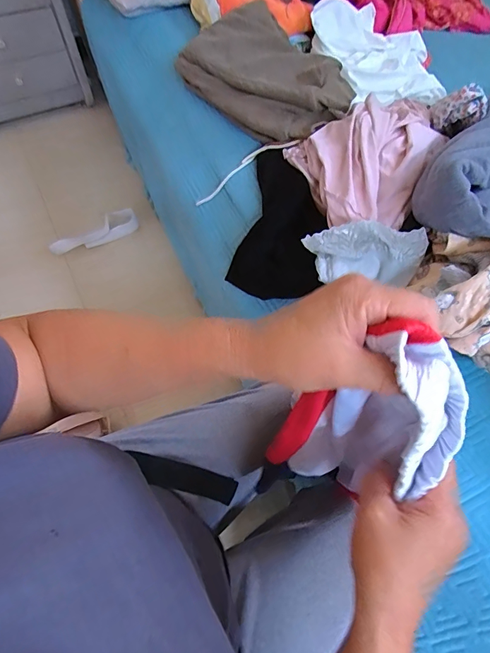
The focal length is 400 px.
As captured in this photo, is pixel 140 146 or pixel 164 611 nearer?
pixel 164 611

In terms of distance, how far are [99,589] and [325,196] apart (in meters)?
0.622

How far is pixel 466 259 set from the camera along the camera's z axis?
1.907ft

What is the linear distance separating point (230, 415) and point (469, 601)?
0.385 metres

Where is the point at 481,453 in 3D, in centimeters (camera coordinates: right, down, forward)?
(33.1, 17.7, 54.3)

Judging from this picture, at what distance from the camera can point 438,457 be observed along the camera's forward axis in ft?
0.891

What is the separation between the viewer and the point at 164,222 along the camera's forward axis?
4.411 feet

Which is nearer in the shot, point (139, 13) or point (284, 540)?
point (284, 540)

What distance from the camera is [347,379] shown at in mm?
238

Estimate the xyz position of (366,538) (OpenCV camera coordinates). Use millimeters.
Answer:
(86, 149, 276)

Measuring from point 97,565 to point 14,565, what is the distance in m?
0.051

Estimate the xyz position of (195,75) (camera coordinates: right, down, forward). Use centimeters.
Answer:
(-10.9, -55.6, 88.8)

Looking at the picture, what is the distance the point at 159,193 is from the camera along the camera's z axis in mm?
1370

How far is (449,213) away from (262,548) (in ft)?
1.699

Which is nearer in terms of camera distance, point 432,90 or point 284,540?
point 284,540

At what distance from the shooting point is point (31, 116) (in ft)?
5.247

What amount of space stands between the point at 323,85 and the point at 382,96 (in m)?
0.247

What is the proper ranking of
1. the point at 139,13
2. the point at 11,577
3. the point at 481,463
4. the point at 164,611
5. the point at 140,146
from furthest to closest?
the point at 140,146, the point at 139,13, the point at 481,463, the point at 164,611, the point at 11,577

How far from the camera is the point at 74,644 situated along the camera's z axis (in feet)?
0.699

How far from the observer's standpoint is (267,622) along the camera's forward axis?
16.14 inches

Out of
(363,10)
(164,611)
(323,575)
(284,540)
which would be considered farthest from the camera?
(363,10)

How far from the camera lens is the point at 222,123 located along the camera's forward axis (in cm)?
95.8

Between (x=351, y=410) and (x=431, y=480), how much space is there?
72 millimetres
